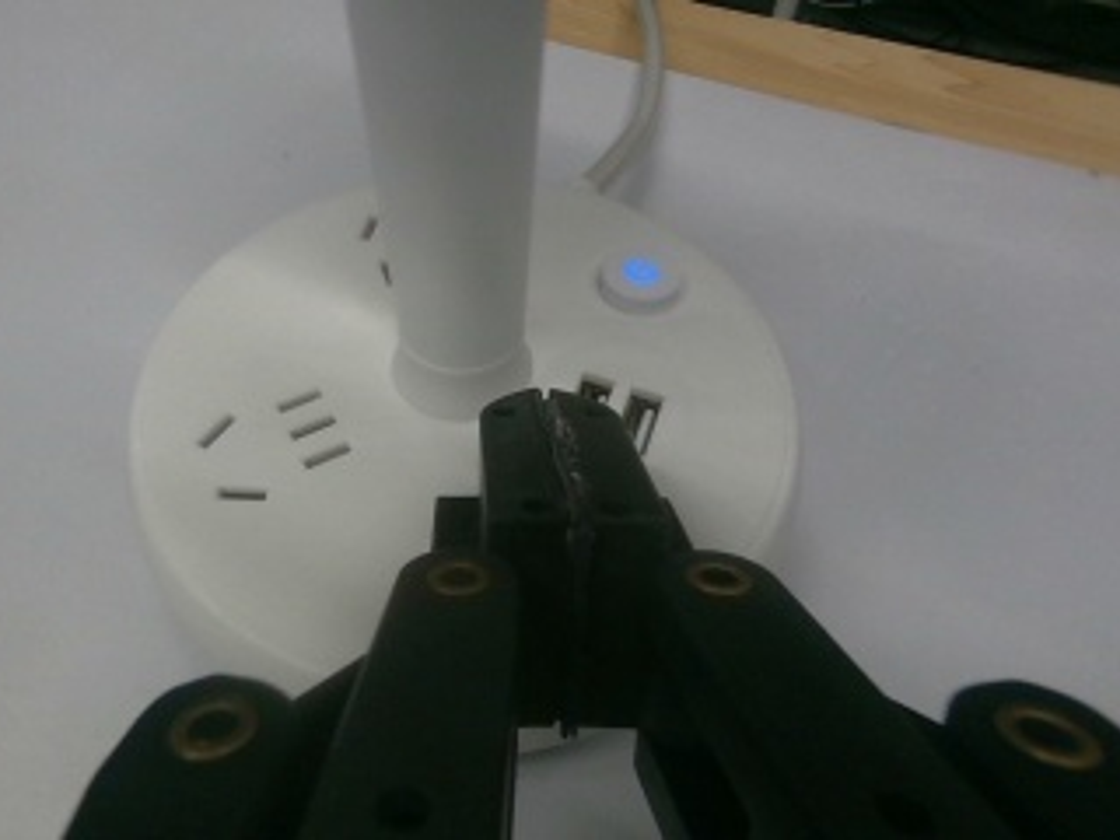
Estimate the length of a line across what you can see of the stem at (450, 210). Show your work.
True span ≈ 2.1 cm
Edges: (376, 210), (530, 210)
Span in the image = 530 - 376 = 154 px
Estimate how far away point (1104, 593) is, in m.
0.14
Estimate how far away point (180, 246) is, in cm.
20.1
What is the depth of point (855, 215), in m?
0.21
